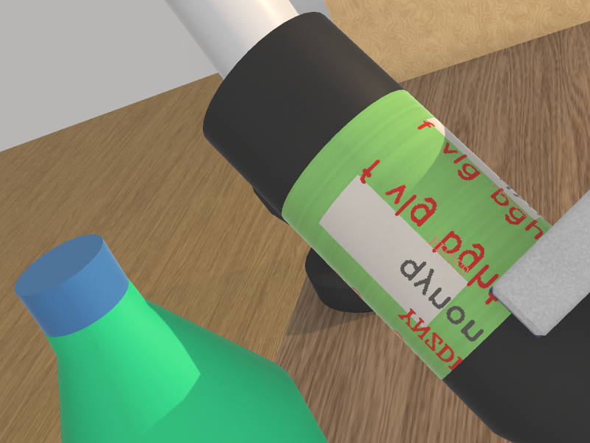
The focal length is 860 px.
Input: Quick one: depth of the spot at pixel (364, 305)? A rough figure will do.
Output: Around 73 centimeters.
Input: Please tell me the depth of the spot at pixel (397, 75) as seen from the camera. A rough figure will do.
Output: Looks like 116 centimeters.
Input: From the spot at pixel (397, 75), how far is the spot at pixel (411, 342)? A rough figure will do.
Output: It's about 92 centimeters.
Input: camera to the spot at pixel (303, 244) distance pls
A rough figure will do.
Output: It's roughly 290 centimeters from the lens.
